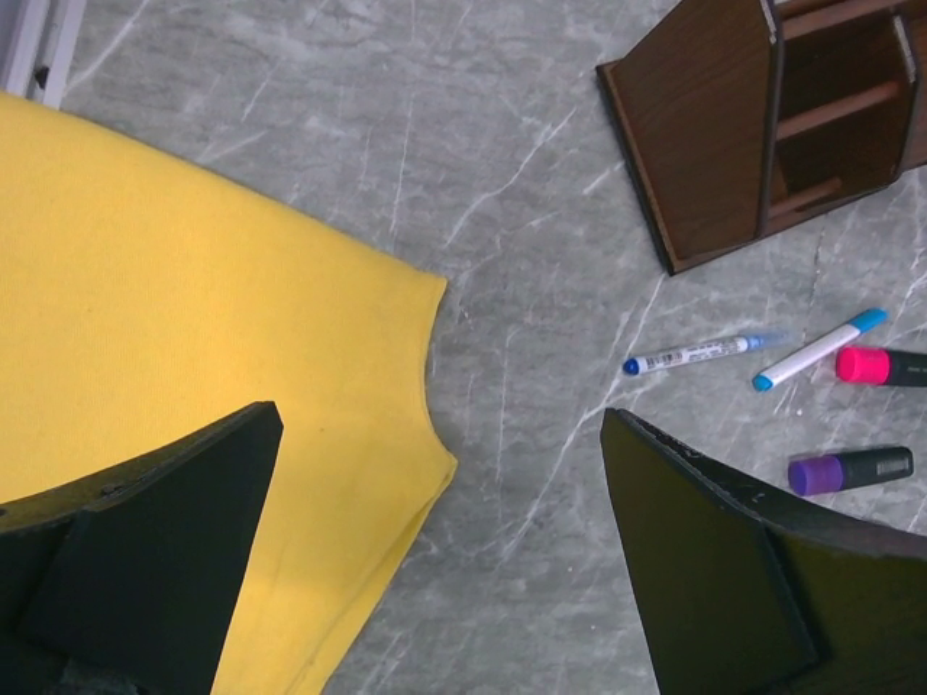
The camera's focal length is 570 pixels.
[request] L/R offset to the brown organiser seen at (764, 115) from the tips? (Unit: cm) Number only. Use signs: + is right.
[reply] 14.8
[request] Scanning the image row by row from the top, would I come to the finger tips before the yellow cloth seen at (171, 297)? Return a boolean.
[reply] false
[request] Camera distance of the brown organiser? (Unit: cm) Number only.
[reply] 26.9
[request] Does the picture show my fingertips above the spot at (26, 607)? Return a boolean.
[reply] true
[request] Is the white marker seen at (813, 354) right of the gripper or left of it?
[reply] right
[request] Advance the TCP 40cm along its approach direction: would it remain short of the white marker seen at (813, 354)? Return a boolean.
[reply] false
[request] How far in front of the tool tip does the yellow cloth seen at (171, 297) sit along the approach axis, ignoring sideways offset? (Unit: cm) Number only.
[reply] 12.6
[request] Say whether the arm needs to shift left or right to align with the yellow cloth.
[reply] left
